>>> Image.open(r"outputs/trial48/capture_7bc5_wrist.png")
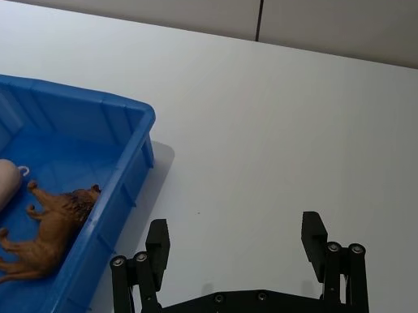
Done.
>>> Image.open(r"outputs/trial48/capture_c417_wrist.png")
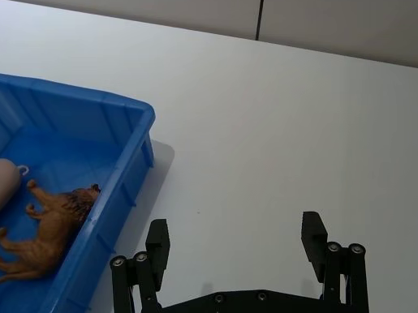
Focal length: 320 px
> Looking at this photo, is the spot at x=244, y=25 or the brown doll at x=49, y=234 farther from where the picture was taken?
spot at x=244, y=25
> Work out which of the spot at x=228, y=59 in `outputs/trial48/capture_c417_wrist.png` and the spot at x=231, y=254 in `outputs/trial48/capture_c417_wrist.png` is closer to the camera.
spot at x=231, y=254 in `outputs/trial48/capture_c417_wrist.png`
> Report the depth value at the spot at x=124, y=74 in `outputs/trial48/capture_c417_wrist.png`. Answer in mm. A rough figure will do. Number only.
425
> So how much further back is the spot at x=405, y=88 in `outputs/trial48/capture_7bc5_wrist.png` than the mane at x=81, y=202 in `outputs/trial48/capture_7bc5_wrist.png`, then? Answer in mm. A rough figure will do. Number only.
121
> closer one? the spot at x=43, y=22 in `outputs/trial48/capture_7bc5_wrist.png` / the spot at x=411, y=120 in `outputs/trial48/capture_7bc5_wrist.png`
spot at x=411, y=120 in `outputs/trial48/capture_7bc5_wrist.png`
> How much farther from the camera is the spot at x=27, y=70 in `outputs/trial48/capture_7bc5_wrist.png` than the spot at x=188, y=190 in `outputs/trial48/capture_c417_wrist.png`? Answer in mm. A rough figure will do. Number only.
106
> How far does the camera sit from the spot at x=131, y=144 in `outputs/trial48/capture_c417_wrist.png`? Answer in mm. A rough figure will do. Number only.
273
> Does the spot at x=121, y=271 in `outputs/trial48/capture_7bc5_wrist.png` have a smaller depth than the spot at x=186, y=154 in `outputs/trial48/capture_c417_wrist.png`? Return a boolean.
True
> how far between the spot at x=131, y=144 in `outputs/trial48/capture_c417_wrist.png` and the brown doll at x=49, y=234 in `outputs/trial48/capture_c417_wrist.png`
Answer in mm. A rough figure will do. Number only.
101
